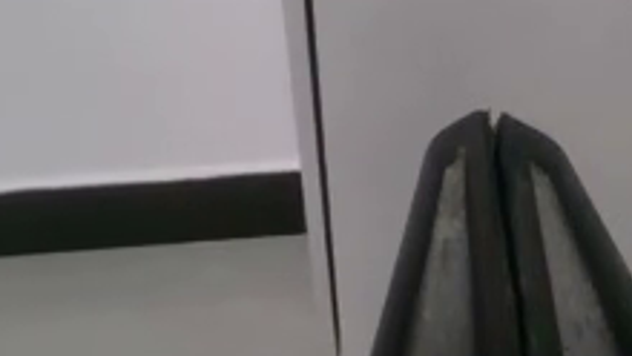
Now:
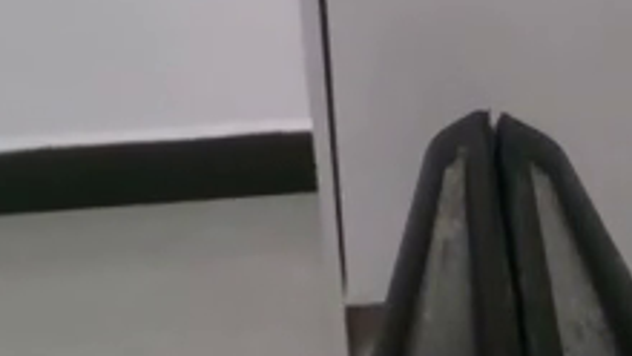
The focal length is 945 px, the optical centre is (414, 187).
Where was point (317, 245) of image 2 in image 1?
[307, 287]
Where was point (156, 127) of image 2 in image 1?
[141, 169]
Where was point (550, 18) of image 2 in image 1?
[561, 80]
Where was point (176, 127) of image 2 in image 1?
[163, 169]
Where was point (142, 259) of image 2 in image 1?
[126, 308]
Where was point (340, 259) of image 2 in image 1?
[333, 330]
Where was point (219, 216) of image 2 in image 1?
[208, 261]
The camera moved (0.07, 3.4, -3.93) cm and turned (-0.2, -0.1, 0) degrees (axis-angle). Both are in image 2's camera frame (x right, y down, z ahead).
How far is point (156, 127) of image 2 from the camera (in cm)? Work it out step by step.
Same point in image 1: (141, 169)
Lens distortion: small
Corrected for the turn = (141, 169) rotated by (0.2, 0.1, 0) degrees = (143, 166)
Shift in y = 166 - 127 = 39 px
Pixels from centre = 166 - 187 = -21 px
Depth = (focal length * move down - pixels from centre * move ahead) / shift = (945 * 3.4 - (-21) * (-3.93)) / 39 = (3213 - 82.53) / 39 = 3130.47 / 39 = 80.3 cm
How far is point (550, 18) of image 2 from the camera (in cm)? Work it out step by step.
Same point in image 1: (561, 80)
Lens distortion: small
Corrected for the turn = (561, 80) rotated by (0.2, 0.1, 0) degrees = (563, 77)
Shift in y = 77 - 18 = 59 px
Pixels from centre = 77 - 187 = -110 px
Depth = (focal length * move down - pixels from centre * move ahead) / shift = (945 * 3.4 - (-110) * (-3.93)) / 59 = (3213 - 432.3) / 59 = 2780.7 / 59 = 47.1 cm
